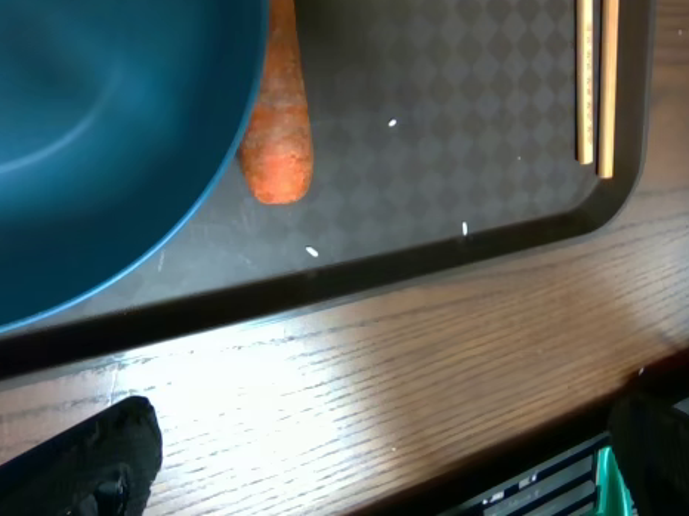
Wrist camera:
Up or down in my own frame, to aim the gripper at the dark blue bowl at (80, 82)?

up

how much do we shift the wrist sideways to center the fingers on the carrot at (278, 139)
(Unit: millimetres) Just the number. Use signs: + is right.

-38

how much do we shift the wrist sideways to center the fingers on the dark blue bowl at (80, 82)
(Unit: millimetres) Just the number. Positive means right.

-108

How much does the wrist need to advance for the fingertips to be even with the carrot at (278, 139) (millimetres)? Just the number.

105

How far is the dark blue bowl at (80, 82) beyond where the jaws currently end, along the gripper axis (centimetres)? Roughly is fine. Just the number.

11

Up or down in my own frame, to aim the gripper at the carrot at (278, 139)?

up

